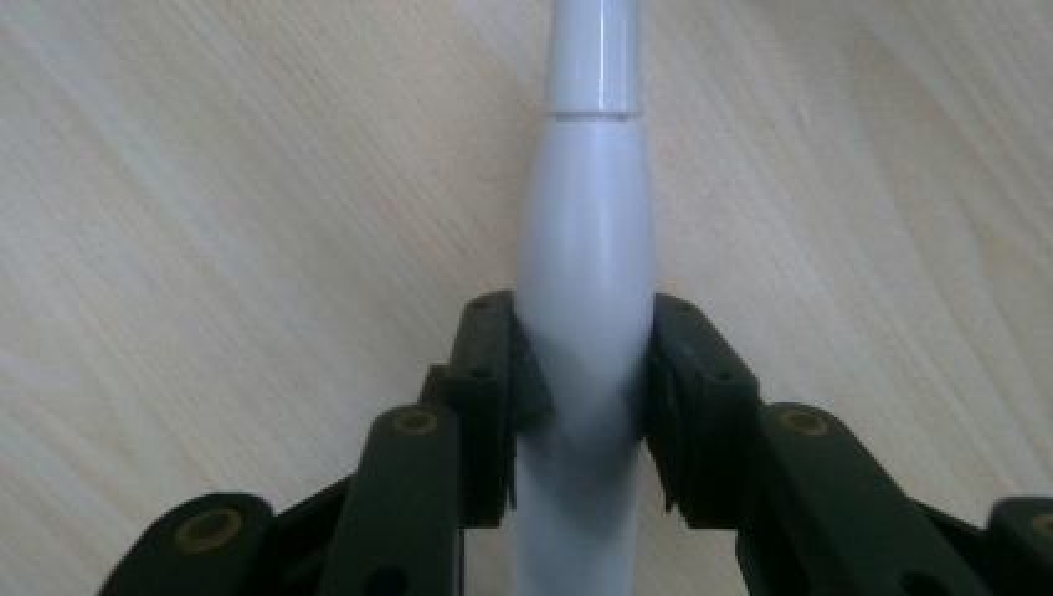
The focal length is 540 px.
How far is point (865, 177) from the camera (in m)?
0.126
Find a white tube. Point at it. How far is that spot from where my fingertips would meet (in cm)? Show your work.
Where the fingertips would meet: at (568, 329), depth ≈ 11.2 cm
White tube: at (587, 254), depth ≈ 8.7 cm
Ahead = object depth − fingertip depth = 8.7 − 11.2 = -2.5 cm
Right of the fingertips ≈ 0.1 cm
Down from the fingertips ≈ -1.3 cm
Total distance = √(ahead² + right² + down²) = √((-2.5)² + 0.1² + (-1.3)²) = 2.8 cm
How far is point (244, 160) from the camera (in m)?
0.125
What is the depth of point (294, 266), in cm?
12.8
